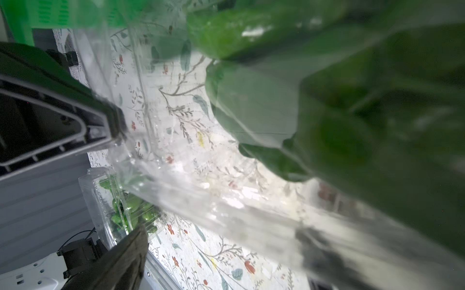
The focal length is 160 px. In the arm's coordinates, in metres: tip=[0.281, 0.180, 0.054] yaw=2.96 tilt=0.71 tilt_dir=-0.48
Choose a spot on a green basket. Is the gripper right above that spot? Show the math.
Green basket: at (54, 17)
Going straight down, the gripper lands at: (264, 196)
Offset right in the image ≈ -0.150 m
Offset up in the image ≈ 0.128 m
Image right, in the arm's axes = (cos(yaw), sin(yaw)) = (cos(2.96), sin(2.96)) = (-0.984, 0.181)
Image up, in the arm's axes = (-sin(yaw), cos(yaw)) = (-0.181, -0.984)
Move = offset right × image right + offset up × image up = -0.150 × (-0.984, 0.181) + 0.128 × (-0.181, -0.984) = (0.124, -0.153) m
Goal = tip + move = (0.281, 0.180) + (0.124, -0.153) = (0.405, 0.027) m
Distance to move = √(0.124² + (-0.153)²) = 0.197 m
Lined up (within 0.02 m)? 0.197 ≥ 0.02, so no
